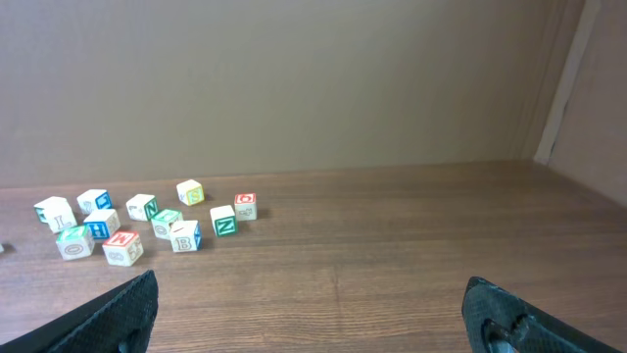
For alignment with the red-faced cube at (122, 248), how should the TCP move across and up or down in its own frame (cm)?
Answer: 22.8 cm left, then 16.7 cm down
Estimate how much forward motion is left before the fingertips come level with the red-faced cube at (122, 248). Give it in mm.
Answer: 236 mm
